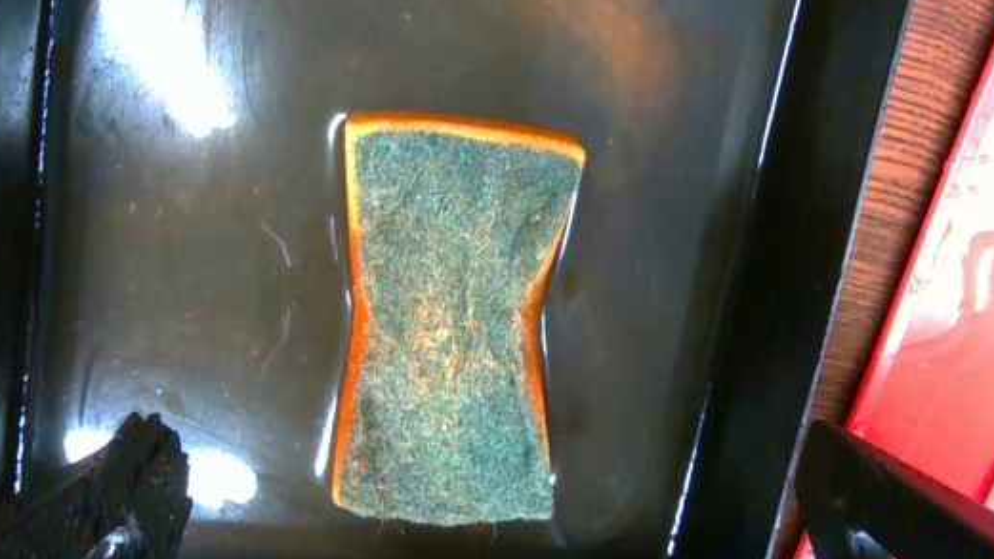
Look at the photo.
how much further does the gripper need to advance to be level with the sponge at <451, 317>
4.3 cm.
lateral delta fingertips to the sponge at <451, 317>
Left: 0.8 cm.
